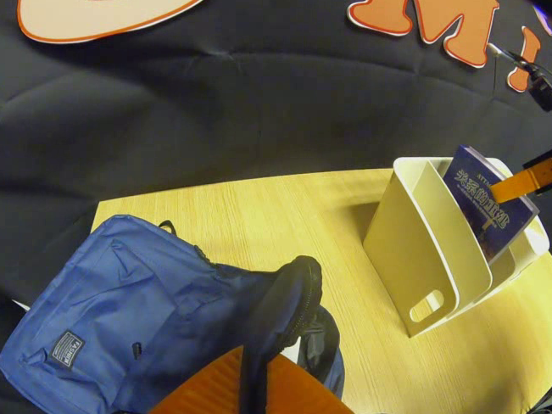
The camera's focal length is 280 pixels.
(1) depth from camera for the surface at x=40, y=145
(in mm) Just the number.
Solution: 302
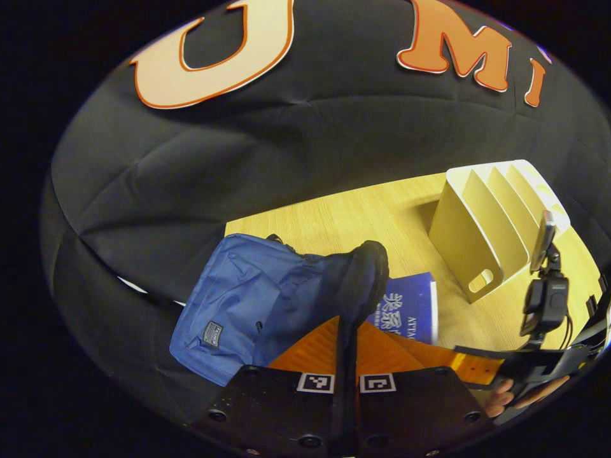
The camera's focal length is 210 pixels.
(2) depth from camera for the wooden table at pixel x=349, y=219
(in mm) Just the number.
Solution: 523
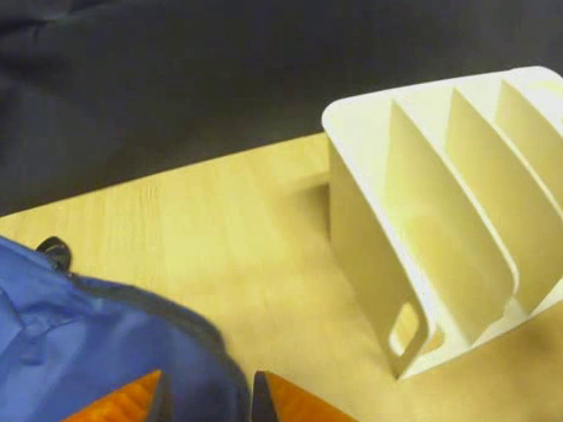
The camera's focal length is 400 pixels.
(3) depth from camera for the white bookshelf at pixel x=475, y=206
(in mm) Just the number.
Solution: 308
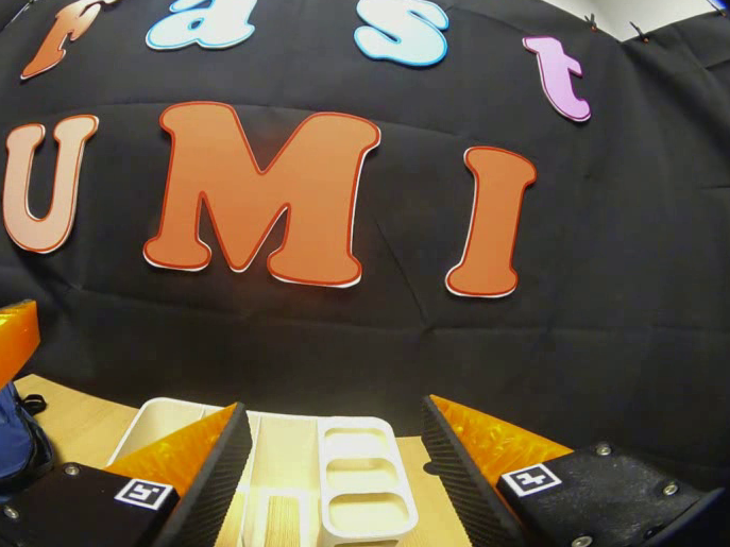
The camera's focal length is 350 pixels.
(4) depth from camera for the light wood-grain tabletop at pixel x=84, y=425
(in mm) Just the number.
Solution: 440
